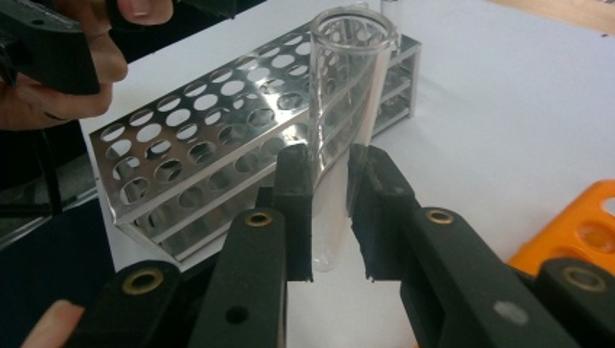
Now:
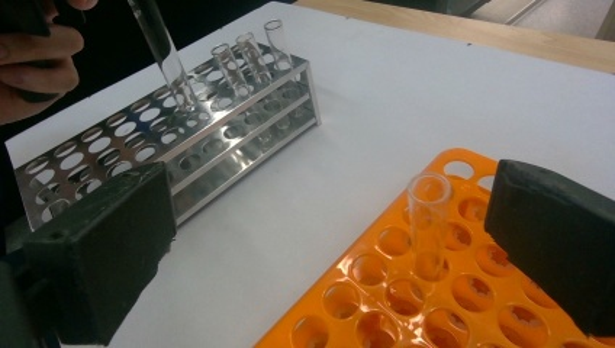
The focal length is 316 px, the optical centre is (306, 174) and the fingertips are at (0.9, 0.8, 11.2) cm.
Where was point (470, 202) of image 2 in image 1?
out of view
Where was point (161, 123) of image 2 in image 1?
[246, 100]
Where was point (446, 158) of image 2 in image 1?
[605, 192]
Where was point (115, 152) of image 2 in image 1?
[195, 129]
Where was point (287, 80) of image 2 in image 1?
[394, 64]
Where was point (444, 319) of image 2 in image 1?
out of view
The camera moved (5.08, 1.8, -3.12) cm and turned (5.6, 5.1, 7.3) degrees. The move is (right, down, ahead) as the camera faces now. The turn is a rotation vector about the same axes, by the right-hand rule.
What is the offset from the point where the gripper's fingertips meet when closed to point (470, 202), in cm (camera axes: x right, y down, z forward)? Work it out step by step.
Same point in image 1: out of view, so can't triangulate
Depth ~ 18.5 cm
Right of the camera = (x - centre x) * depth / focal length = (470 - 306) * 18.5 / 316 = 9.6 cm
Down from the camera = (y - centre y) * depth / focal length = (202 - 174) * 18.5 / 316 = 1.6 cm
From the fingertips = (right, down, depth) - fingertips = (9.6, 1.6, 18.5) - (0.9, 0.8, 11.2) = (8.7, 0.8, 7.3) cm
Between the fingers? no
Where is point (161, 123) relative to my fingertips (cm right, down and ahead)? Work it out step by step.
Same point in image 1: (246, 100)
Lens distortion: small
With the camera's turn undone = (246, 100) rotated by (-5.6, -5.1, -7.3) degrees = (211, 141)
Disparity in x = 211 - 161 = 50 px
Pixels from centre = 211 - 306 = -95 px
Depth = (focal length * move right - pixels from centre * move ahead) / disparity = (316 * 5.08 - (-95) * (-3.12)) / 50 = (1605.28 - 296.4) / 50 = 1308.88 / 50 = 26.2 cm
Right of the camera = (x - centre x) * depth / focal length = (161 - 306) * 26.2 / 316 = -12.0 cm
Down from the camera = (y - centre y) * depth / focal length = (123 - 174) * 26.2 / 316 = -4.2 cm
From the fingertips = (right, down, depth) - fingertips = (-12.0, -4.2, 26.2) - (0.9, 0.8, 11.2) = (-12.9, -5.0, 15.0) cm
Between the fingers? no
